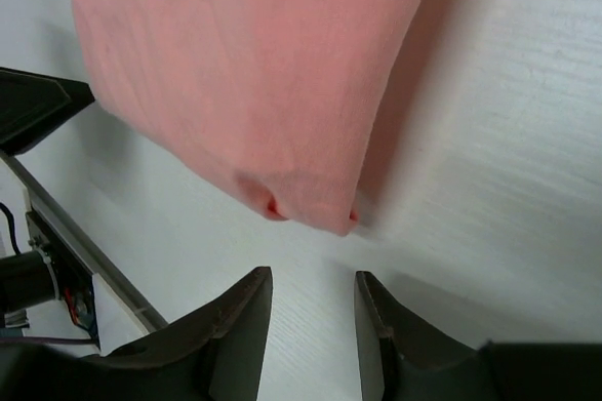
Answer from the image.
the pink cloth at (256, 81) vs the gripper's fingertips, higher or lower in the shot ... Higher
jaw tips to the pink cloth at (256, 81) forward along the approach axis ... 0.04 m
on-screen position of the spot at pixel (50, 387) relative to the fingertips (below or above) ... Below
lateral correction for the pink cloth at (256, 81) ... Left
